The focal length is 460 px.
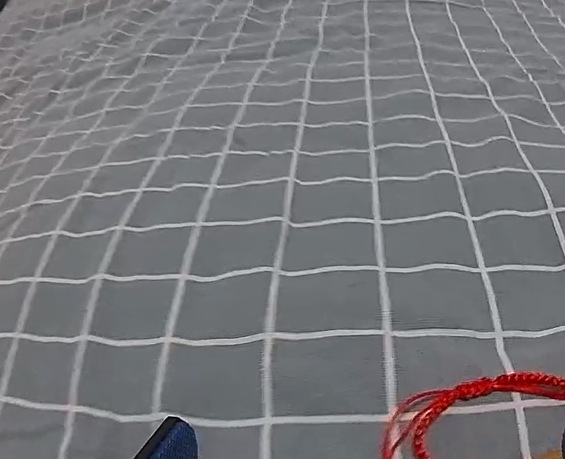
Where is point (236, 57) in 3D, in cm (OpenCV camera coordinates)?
(-5.3, -17.7, 44.6)

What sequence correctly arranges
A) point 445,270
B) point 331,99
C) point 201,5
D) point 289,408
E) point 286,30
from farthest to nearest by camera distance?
point 201,5, point 286,30, point 331,99, point 445,270, point 289,408

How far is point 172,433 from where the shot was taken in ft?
0.34

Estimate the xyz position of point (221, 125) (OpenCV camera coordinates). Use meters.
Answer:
(-0.047, -0.078, 0.335)

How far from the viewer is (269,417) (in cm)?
16.4

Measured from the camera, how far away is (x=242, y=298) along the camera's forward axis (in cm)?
20.7

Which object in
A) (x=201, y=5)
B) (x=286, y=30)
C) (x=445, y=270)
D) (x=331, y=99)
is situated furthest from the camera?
(x=201, y=5)

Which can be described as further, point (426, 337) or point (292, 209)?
point (292, 209)

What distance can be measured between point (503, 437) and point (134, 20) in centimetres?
67.0

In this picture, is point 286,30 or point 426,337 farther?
point 286,30

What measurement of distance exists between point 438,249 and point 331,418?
0.326ft

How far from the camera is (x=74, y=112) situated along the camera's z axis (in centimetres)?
42.1

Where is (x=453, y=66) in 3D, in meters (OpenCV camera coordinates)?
(0.145, -0.152, 0.372)

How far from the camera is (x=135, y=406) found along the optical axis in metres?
0.18

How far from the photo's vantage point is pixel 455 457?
137mm

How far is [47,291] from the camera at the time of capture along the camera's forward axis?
232 millimetres

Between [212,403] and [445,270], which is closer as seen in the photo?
[212,403]

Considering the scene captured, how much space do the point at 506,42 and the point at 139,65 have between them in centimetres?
39.3

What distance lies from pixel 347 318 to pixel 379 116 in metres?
0.18

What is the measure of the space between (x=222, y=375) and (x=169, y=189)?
13.8 centimetres

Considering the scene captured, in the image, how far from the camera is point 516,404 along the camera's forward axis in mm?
146

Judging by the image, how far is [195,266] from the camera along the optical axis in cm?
22.7

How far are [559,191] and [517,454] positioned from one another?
0.16m
